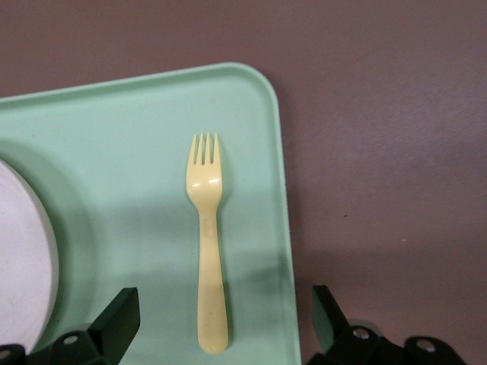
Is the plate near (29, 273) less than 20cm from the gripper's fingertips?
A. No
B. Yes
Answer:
B
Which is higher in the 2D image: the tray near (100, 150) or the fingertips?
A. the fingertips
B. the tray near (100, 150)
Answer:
B
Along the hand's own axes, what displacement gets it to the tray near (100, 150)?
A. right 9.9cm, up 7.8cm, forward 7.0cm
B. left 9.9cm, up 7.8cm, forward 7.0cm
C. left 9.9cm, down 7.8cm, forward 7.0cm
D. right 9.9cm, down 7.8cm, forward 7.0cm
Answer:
B
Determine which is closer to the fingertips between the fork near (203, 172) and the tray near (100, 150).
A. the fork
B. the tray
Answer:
A
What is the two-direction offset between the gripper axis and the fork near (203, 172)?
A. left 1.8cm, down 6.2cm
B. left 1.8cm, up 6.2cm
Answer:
B
